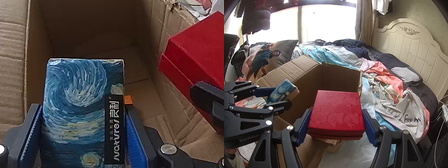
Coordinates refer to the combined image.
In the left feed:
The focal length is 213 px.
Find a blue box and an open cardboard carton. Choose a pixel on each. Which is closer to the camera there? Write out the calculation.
Blue box: at (85, 113), depth ≈ 10.6 cm
Open cardboard carton: at (90, 26), depth ≈ 34.9 cm
Comparison: 10.6 < 34.9
Closer to the camera: blue box
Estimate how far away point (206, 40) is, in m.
0.13
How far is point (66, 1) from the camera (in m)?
0.30
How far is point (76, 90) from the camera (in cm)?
11.3
